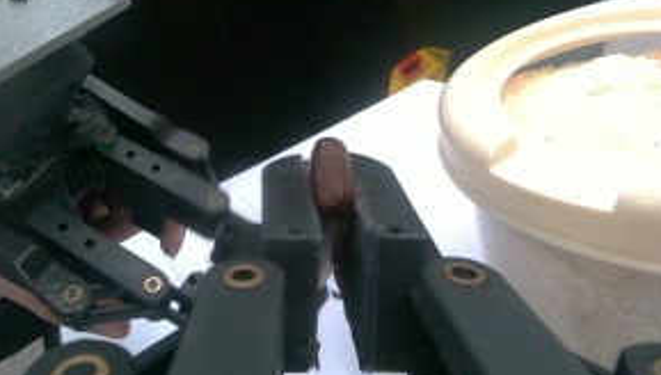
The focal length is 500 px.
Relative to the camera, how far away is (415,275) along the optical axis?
8.0 cm

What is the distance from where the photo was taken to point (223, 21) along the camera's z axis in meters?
1.189

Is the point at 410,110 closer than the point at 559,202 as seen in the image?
No

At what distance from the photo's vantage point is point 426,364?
7.6 centimetres

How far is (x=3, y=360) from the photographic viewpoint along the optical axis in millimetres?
1124

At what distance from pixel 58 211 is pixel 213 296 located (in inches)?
4.25

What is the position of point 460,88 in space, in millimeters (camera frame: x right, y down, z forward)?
(57, -45, 227)

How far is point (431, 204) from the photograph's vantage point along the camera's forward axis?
42.4cm

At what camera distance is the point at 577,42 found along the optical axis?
261 millimetres

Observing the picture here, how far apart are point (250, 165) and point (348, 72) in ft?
1.297

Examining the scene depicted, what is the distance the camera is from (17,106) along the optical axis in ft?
0.470

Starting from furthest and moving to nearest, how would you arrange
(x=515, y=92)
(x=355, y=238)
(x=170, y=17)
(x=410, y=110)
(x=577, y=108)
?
(x=170, y=17)
(x=410, y=110)
(x=515, y=92)
(x=577, y=108)
(x=355, y=238)

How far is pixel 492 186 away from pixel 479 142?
1.8cm

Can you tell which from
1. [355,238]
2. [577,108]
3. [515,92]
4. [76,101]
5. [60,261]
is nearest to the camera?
[355,238]

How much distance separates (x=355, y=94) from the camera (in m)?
1.483

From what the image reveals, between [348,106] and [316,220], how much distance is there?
55.93 inches

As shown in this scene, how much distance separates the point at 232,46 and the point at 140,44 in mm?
230

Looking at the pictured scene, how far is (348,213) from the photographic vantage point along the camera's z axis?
0.303 ft

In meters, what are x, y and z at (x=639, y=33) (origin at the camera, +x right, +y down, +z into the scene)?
(0.148, -0.075, 0.252)

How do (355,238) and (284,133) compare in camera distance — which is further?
(284,133)

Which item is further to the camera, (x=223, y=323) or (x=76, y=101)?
(x=76, y=101)

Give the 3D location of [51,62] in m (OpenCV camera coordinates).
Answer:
(-0.091, -0.041, 0.152)

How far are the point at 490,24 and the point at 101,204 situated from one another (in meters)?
1.458
